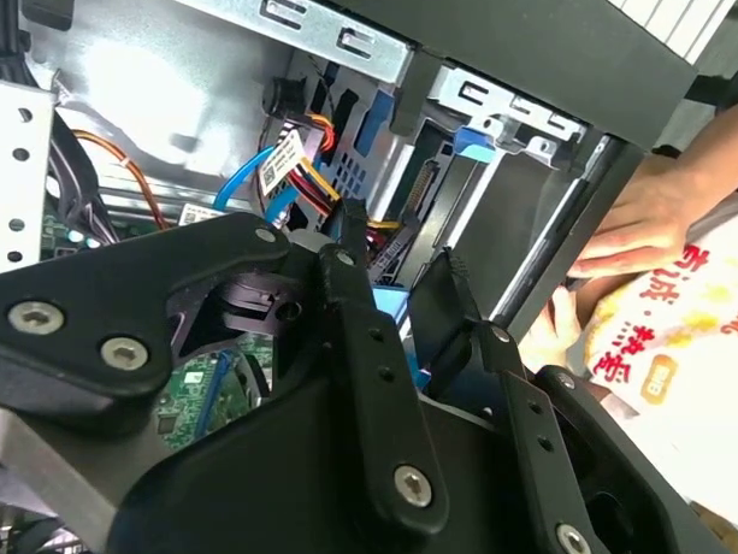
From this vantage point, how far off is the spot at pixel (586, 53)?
16.5 centimeters.

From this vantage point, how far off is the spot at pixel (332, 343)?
9.0 centimeters.

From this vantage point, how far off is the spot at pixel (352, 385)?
7.6 centimeters.

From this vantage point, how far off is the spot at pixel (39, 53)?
23.2 centimeters.

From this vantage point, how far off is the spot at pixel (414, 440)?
7.0 centimeters.

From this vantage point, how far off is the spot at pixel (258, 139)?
30.7 centimeters.

